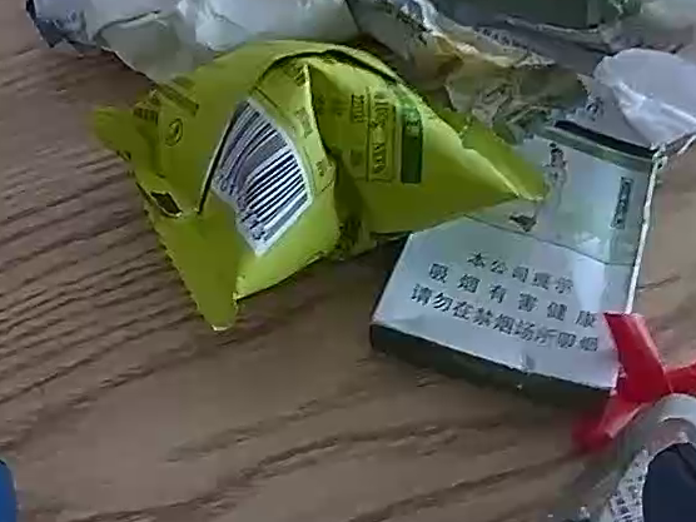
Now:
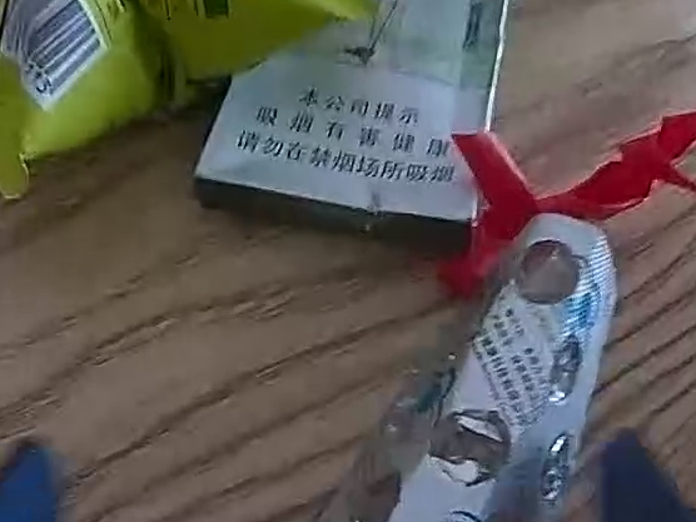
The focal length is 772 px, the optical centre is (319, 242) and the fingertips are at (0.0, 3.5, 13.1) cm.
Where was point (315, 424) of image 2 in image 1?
out of view
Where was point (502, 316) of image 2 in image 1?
[636, 480]
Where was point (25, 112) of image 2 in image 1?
[238, 254]
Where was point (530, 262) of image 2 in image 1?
[661, 435]
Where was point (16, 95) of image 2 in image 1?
[227, 235]
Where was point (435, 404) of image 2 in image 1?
out of view
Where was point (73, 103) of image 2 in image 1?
[279, 250]
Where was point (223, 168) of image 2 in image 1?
[399, 318]
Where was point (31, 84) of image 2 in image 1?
[247, 230]
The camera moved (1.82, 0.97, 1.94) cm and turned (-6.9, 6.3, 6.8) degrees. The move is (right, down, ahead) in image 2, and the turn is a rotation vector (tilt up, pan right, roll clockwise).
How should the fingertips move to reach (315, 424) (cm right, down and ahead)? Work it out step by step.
Same point in image 1: out of view, so can't triangulate
Depth by eye: about 13.9 cm
Right of the camera = (x - centre x) * depth / focal length = (315 - 319) * 13.9 / 772 = -0.1 cm
Down from the camera = (y - centre y) * depth / focal length = (424 - 242) * 13.9 / 772 = 3.3 cm
From the fingertips = (right, down, depth) - fingertips = (-0.1, 3.3, 13.9) - (0.0, 3.5, 13.1) = (-0.1, -0.2, 0.8) cm
Between the fingers? maybe
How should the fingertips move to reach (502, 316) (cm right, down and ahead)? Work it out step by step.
Same point in image 1: (636, 480)
Lens distortion: too large to triangulate
Depth by eye: about 11.8 cm
Right of the camera = (x - centre x) * depth / focal length = (502 - 319) * 11.8 / 772 = 2.8 cm
Down from the camera = (y - centre y) * depth / focal length = (316 - 242) * 11.8 / 772 = 1.1 cm
From the fingertips = (right, down, depth) - fingertips = (2.8, 1.1, 11.8) - (0.0, 3.5, 13.1) = (2.8, -2.4, -1.3) cm
Between the fingers? no
